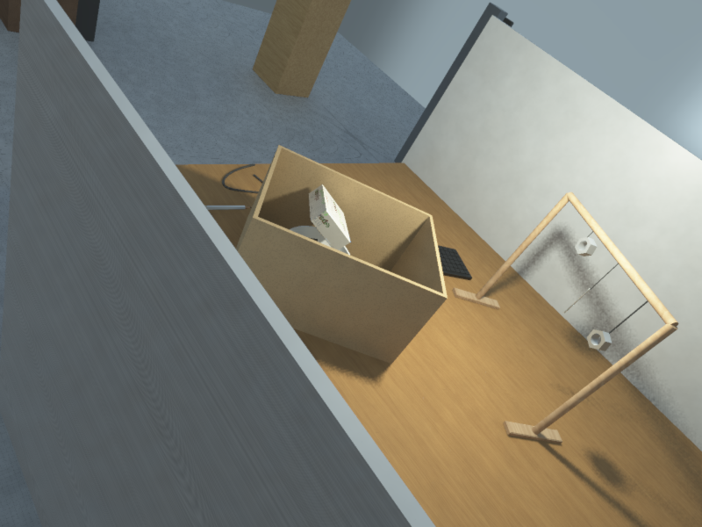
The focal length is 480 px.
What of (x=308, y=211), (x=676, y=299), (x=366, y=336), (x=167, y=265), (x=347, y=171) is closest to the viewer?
(x=167, y=265)

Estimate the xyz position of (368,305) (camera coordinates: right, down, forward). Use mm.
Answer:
(34, 83, 955)

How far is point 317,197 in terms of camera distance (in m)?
1.059

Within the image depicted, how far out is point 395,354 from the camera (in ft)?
3.414

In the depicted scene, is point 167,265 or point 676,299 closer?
point 167,265

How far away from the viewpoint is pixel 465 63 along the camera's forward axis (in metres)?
1.692

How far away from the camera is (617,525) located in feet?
3.347

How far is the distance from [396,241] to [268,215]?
1.064ft

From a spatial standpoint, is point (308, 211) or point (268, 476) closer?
point (268, 476)

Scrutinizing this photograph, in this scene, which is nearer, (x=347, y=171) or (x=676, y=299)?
(x=676, y=299)

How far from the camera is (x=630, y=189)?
4.623ft

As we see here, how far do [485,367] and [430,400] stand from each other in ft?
0.799

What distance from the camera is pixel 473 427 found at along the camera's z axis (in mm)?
1035

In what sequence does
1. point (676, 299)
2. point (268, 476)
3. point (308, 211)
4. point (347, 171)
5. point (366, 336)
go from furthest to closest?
point (347, 171), point (676, 299), point (308, 211), point (366, 336), point (268, 476)

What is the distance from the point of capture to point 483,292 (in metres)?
1.387

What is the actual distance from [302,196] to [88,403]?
612mm

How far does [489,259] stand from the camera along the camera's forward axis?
1655mm

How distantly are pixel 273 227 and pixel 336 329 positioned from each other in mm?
273

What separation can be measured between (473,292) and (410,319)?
535 mm

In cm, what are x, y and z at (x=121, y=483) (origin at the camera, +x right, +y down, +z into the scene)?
(-39.5, 37.8, 82.9)

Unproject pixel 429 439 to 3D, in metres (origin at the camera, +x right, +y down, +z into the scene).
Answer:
(0.155, 0.348, 0.954)

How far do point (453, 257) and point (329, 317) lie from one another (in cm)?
65.4

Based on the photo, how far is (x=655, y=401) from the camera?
1.453 metres
